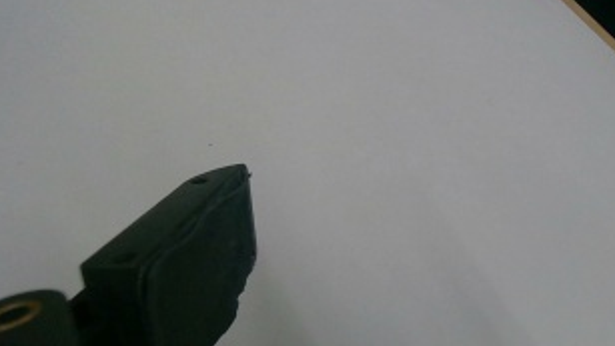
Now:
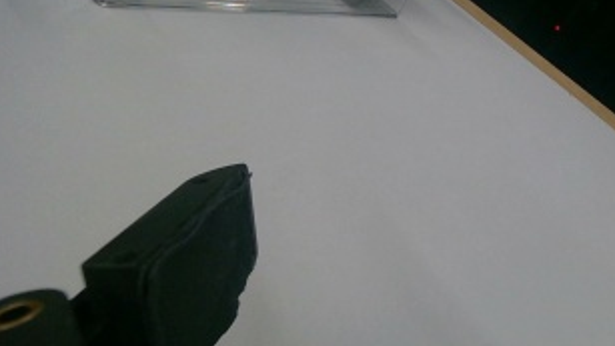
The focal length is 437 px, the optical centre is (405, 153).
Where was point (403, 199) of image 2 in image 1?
[455, 150]
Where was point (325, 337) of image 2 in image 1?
[376, 290]
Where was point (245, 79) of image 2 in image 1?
[289, 4]
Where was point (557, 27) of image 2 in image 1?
out of view
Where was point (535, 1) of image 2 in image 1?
out of view
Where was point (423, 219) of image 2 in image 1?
[475, 174]
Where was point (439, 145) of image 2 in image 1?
[491, 96]
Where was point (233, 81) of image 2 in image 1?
[277, 5]
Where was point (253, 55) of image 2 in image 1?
out of view
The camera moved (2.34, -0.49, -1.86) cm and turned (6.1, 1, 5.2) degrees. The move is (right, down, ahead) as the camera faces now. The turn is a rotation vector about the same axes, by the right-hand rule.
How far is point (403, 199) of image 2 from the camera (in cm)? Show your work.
In image 1: (455, 150)
Lens distortion: small
Without the rotation = (455, 150) rotated by (-6.1, -1, -5.2) degrees = (449, 192)
Shift in x = 449 - 403 = 46 px
Pixels from centre = 449 - 405 = 44 px
Depth = (focal length * move right - pixels from centre * move ahead) / shift = (437 * 2.34 - 44 * (-1.86)) / 46 = (1022.58 - (-81.84)) / 46 = 1104.42 / 46 = 24.0 cm
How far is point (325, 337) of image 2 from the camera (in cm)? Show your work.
In image 1: (376, 290)
Lens distortion: small
Without the rotation = (376, 290) rotated by (-6.1, -1, -5.2) degrees = (382, 346)
Shift in x = 382 - 325 = 57 px
Pixels from centre = 382 - 405 = -23 px
Depth = (focal length * move right - pixels from centre * move ahead) / shift = (437 * 2.34 - (-23) * (-1.86)) / 57 = (1022.58 - 42.78) / 57 = 979.8 / 57 = 17.2 cm
